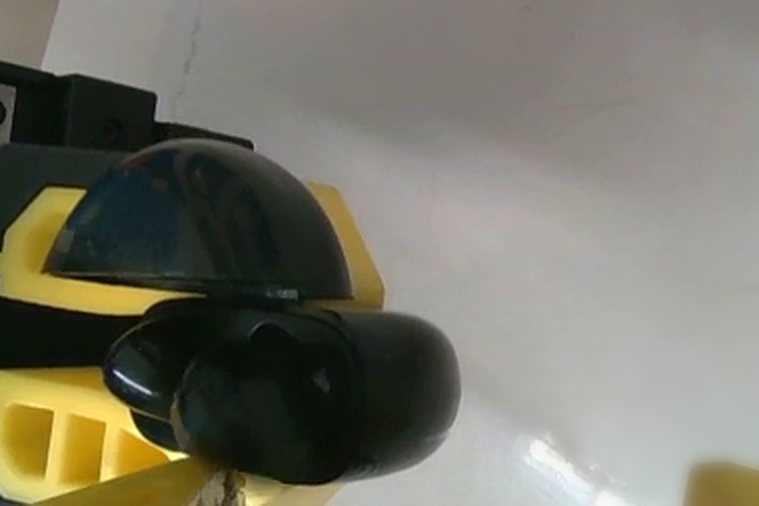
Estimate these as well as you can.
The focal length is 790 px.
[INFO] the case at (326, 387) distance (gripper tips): 2.3 centimetres
